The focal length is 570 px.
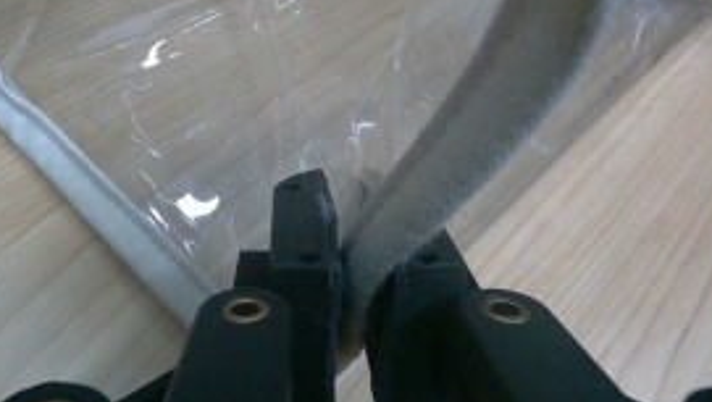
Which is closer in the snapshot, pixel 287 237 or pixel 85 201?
pixel 287 237

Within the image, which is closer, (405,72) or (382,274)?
(382,274)

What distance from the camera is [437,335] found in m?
0.080

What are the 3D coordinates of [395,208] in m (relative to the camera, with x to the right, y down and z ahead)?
(0.005, 0.001, 0.079)

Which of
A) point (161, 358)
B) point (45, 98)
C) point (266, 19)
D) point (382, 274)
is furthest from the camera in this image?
point (266, 19)

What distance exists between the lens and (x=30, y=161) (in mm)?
138

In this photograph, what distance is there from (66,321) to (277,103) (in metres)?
0.082

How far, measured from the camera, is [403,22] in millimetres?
195

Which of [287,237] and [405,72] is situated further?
[405,72]

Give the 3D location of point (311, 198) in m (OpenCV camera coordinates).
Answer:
(-0.008, 0.000, 0.097)

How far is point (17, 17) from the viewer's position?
16.1 centimetres

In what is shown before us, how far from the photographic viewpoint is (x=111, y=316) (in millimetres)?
123

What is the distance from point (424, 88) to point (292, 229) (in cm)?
10.7

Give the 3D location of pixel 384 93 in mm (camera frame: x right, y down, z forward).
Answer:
(8, -33, 176)

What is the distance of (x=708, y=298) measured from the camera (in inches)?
6.33

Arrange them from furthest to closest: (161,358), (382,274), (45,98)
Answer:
(45,98) > (161,358) > (382,274)

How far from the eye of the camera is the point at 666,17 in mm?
225

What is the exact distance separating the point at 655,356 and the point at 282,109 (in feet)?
0.379

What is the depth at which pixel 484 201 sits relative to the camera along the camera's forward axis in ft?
0.531

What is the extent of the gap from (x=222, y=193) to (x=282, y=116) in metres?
0.032

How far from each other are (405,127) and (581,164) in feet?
0.175

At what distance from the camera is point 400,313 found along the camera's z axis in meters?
0.080
